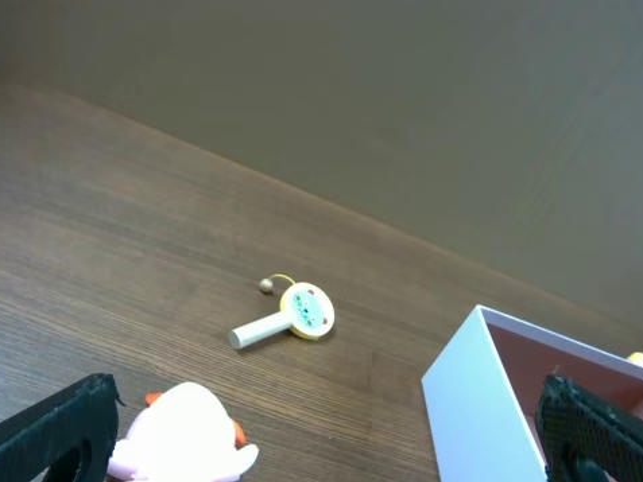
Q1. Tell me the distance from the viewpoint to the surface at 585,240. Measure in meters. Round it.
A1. 0.61

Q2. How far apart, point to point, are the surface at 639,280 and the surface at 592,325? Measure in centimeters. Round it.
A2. 10

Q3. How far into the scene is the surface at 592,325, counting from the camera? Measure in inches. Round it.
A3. 24

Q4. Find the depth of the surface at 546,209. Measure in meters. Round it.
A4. 0.60

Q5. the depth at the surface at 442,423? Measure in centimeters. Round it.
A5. 32

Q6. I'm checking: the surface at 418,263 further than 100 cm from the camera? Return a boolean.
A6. False

